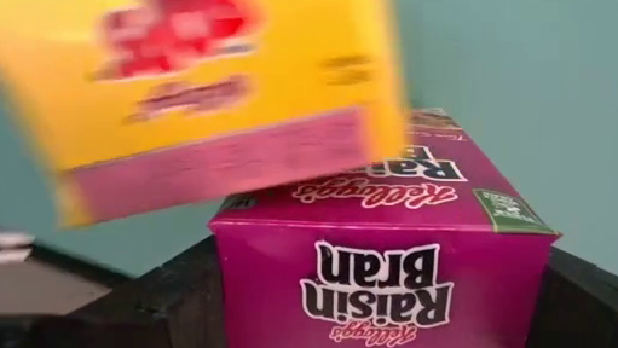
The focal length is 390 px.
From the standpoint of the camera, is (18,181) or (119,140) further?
(18,181)

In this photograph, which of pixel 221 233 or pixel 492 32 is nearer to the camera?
pixel 221 233

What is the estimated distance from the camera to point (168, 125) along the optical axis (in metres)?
0.061

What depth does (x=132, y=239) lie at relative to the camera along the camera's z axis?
0.678ft

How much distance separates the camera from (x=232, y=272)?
74 mm

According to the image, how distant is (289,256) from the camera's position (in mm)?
71

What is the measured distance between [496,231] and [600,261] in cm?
19.4

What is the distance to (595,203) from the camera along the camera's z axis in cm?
19.4

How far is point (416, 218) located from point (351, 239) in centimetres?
1.3

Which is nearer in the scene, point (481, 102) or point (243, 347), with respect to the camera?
point (243, 347)

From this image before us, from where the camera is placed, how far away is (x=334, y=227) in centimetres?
6.8

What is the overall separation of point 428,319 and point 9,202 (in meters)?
0.213

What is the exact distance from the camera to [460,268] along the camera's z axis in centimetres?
7.0

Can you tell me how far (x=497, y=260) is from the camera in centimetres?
6.9

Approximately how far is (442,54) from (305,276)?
134 millimetres

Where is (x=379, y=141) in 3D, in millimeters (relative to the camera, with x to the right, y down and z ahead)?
(11, -5, 63)

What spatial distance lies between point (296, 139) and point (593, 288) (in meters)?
0.056

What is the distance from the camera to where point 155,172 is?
0.065 meters

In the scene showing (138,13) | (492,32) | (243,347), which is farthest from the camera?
(492,32)

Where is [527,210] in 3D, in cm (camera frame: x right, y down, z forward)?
(4.3, 0.7, 7.5)

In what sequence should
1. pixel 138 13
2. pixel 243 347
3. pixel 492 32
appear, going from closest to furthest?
pixel 138 13 < pixel 243 347 < pixel 492 32

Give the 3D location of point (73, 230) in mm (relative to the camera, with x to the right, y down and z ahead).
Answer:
(-120, 29, 205)
